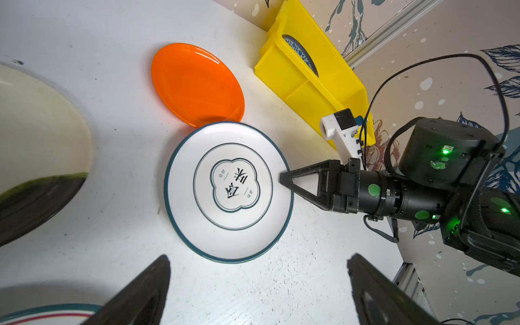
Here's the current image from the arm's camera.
> After going 470 mm forward, am I still short of the orange plate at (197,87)? Reply YES or NO.
NO
> how far forward must the claw go to be level with the yellow plastic bin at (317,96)
Roughly is fine. Tell me briefly.
368 mm forward.
> How big is the sideways gap from the hand to the orange plate, and which way? Roughly is fine. Tell me briefly.
101 mm left, roughly.
> For alignment with the yellow plastic bin, would you move the gripper left or right? Tell me briefly.
Right, as far as I can tell.
